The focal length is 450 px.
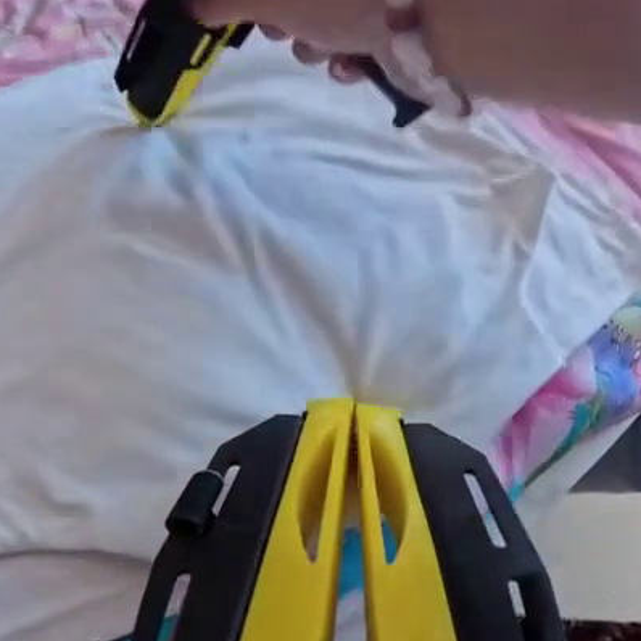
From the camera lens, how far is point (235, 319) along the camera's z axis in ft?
0.55

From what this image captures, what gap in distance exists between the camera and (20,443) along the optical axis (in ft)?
0.43

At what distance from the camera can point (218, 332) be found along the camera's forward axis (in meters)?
0.16

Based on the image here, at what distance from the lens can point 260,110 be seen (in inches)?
9.72

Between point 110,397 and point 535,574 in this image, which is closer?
point 535,574

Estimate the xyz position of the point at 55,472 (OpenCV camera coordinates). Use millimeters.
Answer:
(-87, 45, 128)

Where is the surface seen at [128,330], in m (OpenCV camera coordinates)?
(-0.070, 0.002, 0.158)

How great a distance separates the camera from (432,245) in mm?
203

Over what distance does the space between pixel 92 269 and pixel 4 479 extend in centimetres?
8.5

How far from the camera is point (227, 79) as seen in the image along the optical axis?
0.27 m

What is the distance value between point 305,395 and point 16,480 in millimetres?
103

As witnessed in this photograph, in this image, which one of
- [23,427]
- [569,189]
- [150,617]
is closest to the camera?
[150,617]

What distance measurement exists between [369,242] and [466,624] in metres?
0.16

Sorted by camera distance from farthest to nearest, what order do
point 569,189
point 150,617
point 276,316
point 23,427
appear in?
point 569,189 → point 276,316 → point 23,427 → point 150,617

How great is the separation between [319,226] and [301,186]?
0.03m

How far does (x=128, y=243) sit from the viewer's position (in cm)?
17.9

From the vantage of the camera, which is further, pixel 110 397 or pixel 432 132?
pixel 432 132

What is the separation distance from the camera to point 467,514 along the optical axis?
78 mm

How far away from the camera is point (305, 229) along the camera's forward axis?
19.6 centimetres

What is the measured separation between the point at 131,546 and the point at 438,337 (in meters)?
0.14

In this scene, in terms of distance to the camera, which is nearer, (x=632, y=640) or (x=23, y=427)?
(x=23, y=427)

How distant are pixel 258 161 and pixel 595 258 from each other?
0.19 metres

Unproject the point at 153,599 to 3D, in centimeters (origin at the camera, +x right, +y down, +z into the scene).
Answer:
(-3.0, 4.6, 6.5)
